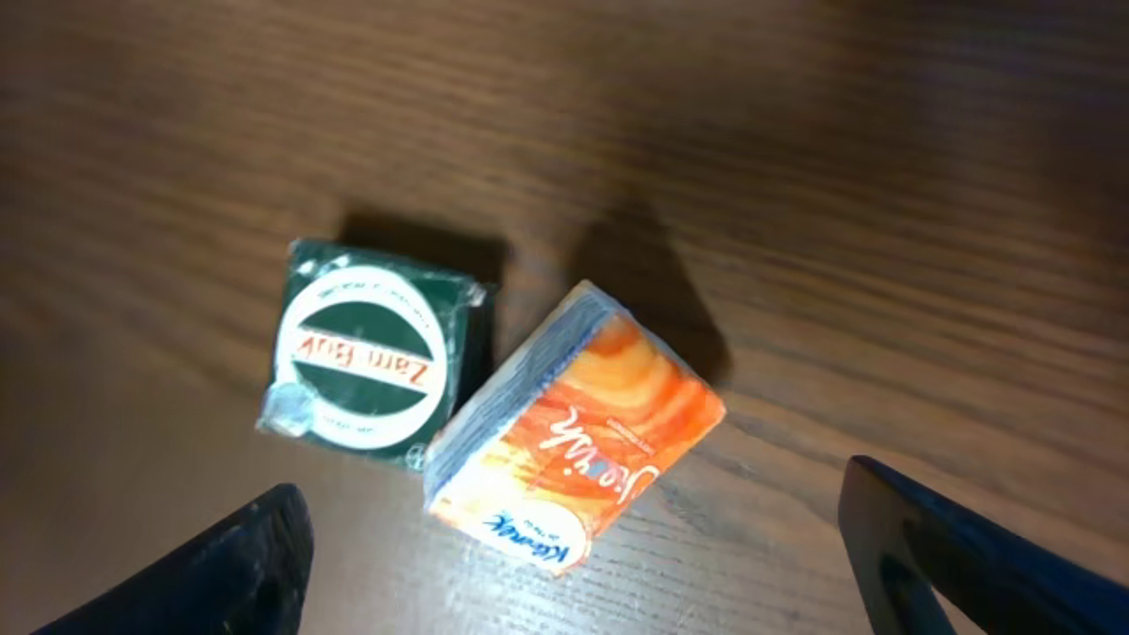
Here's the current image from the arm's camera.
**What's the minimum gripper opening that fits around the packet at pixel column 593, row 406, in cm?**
~5.1 cm

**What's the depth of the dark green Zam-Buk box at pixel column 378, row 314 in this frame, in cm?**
~17.3 cm

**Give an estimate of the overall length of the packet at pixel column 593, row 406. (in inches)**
~2.9 in

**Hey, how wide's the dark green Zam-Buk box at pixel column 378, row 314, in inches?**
~2.4 in

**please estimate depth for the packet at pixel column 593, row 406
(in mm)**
~145 mm

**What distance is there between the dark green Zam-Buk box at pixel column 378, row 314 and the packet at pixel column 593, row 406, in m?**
~0.073 m

